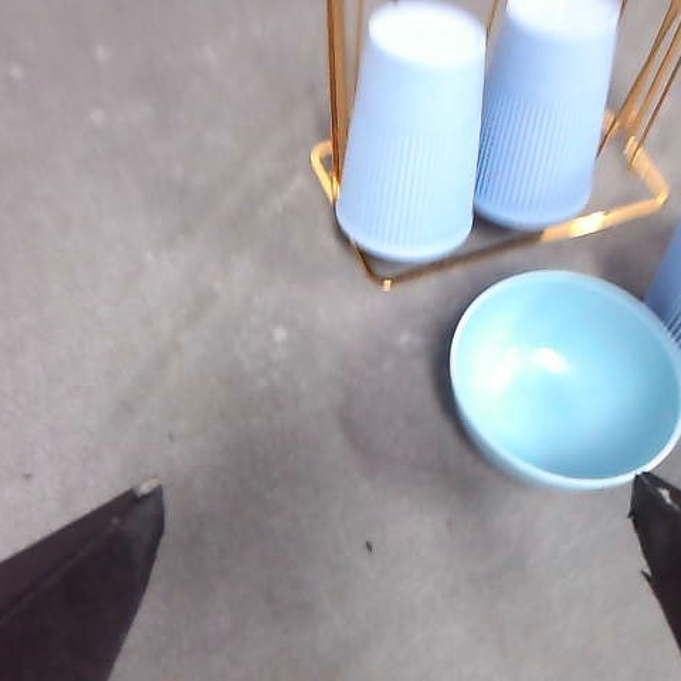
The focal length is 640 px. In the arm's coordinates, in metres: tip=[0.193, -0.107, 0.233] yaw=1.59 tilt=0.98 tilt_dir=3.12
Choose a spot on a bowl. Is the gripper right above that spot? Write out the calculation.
Bowl: at (569, 376)
Spot straight below the gripper: (377, 677)
Gap right in the picture: about 0.110 m
Gap up in the picture: about 0.153 m
Picture right, in the arm's axes = (cos(yaw), sin(yaw)) = (cos(1.59), sin(1.59)) = (-0.019, 1.000)
Picture up, in the arm's axes = (-sin(yaw), cos(yaw)) = (-1.000, -0.019)
Move = gap right * picture right + gap up * picture up = 0.110 * (-0.019, 1.000) + 0.153 * (-1.000, -0.019) = (-0.155, 0.107) m
Target = tip + move = (0.193, -0.107) + (-0.155, 0.107) = (0.038, 0.000) m
Length of the move = sqrt((-0.155)^2 + 0.107^2) = 0.188 m
Lined up (within 0.02 m)? 0.188 >= 0.02, so no
